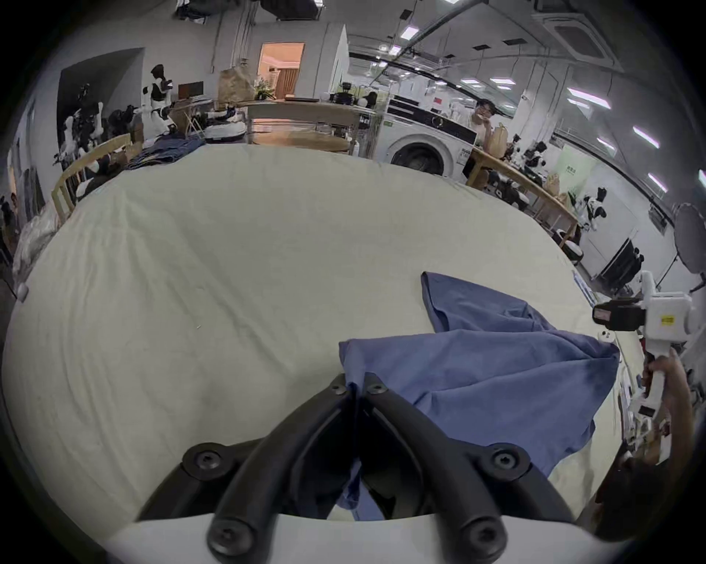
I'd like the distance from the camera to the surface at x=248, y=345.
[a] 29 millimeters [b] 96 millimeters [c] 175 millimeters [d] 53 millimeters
c
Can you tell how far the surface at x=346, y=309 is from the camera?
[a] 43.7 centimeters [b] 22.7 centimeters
b
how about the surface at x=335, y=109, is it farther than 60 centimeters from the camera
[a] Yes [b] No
a
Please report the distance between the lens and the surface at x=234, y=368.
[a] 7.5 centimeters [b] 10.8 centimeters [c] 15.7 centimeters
c
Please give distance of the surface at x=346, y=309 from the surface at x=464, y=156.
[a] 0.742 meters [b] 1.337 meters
b
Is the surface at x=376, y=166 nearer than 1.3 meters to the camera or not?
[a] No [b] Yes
b
